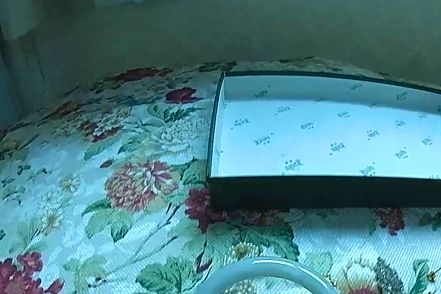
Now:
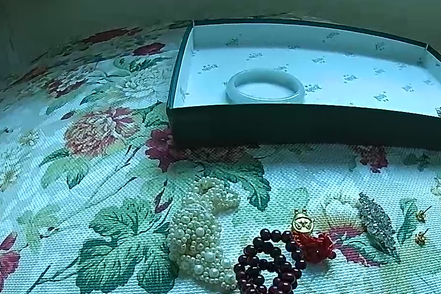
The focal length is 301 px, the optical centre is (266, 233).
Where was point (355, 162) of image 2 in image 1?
[374, 225]
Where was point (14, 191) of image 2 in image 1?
[58, 237]
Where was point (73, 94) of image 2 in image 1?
[110, 141]
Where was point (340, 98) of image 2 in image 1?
[363, 157]
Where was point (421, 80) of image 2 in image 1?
[440, 130]
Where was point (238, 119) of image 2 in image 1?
[272, 188]
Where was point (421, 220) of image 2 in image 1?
[431, 280]
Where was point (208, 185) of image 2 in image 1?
[244, 250]
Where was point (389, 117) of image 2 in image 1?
[407, 183]
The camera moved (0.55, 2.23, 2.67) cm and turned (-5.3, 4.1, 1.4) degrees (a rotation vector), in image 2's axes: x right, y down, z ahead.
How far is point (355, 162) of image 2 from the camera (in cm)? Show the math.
Same point in image 1: (374, 225)
Lens distortion: too large to triangulate
Depth ≈ 21.0 cm
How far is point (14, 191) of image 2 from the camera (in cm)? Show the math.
Same point in image 1: (58, 237)
Lens distortion: too large to triangulate
Depth ≈ 17.5 cm
